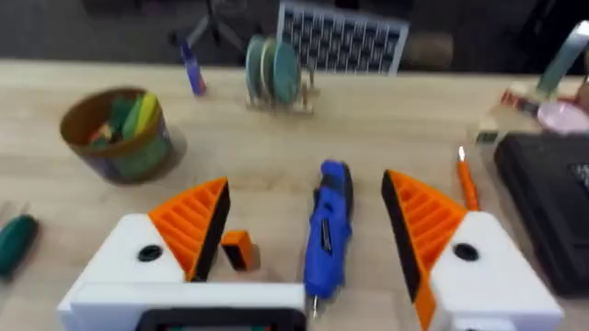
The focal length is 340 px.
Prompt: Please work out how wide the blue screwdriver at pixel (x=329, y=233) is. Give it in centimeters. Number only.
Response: 4.7

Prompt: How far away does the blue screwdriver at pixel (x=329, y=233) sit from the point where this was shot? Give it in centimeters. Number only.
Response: 42.0

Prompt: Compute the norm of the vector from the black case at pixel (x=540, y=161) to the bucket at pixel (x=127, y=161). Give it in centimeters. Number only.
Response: 57.7

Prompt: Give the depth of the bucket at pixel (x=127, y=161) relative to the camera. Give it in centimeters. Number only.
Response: 47.9

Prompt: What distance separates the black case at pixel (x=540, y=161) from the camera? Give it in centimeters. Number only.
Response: 46.3

